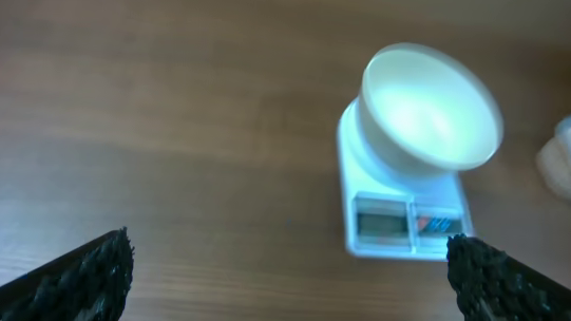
The distance separating the white bowl at (427,108) from the fingertips is sixteen inches.
